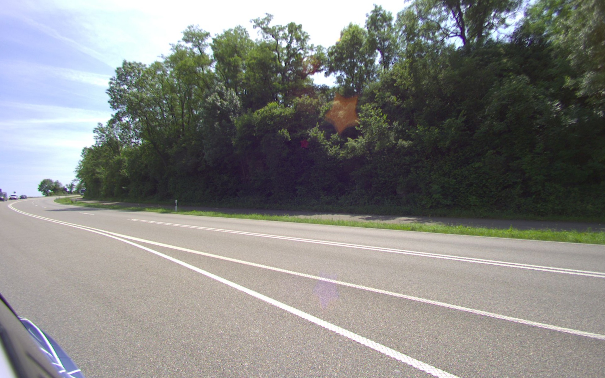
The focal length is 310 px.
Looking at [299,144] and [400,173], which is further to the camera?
[299,144]

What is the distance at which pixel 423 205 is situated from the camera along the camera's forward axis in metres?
19.0

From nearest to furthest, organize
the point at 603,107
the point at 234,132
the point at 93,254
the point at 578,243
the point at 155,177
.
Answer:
the point at 93,254 → the point at 578,243 → the point at 603,107 → the point at 234,132 → the point at 155,177

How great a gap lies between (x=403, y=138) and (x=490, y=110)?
5517 millimetres

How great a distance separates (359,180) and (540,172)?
38.2 ft

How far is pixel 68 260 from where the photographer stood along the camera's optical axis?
7.15m

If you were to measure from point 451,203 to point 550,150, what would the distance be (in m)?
5.42

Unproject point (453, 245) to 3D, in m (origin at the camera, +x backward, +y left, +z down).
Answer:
(-8.33, -4.12, 1.49)

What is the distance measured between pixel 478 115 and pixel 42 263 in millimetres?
20378

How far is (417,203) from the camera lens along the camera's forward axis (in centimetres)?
1941

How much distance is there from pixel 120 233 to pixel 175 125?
44.9 meters

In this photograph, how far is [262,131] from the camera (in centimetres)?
2572

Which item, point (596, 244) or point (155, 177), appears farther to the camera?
point (155, 177)

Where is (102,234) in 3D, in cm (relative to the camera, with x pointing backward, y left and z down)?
(-1187, 737, 172)

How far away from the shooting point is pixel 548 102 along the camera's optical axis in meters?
14.9

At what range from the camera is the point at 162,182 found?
45.7m

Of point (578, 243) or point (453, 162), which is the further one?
point (453, 162)

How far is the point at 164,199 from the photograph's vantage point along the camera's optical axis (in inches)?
1720

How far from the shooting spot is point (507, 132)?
16.8 metres

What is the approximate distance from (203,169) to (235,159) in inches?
140

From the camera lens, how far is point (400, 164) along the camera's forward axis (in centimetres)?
2082

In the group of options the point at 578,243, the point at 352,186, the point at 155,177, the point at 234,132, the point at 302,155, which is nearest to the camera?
the point at 578,243

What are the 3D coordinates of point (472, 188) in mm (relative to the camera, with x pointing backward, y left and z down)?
(-17349, -9664, 45)
